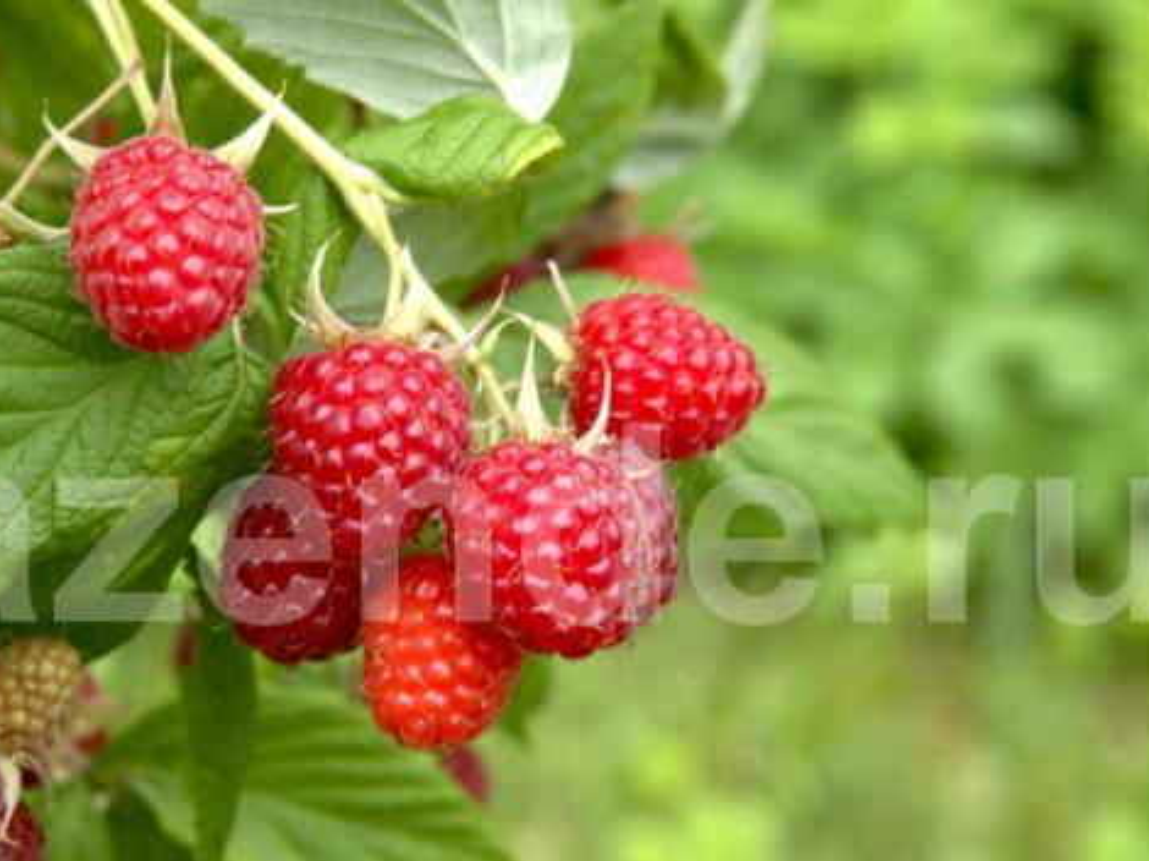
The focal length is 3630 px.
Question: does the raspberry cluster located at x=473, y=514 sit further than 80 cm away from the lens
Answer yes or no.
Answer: No

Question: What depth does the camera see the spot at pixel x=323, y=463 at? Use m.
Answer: 0.342

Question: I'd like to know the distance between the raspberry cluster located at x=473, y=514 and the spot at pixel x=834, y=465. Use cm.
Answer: 11.5

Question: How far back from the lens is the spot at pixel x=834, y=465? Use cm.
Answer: 44.8

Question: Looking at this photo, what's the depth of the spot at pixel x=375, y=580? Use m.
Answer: 0.352

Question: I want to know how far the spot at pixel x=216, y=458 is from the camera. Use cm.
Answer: 35.7

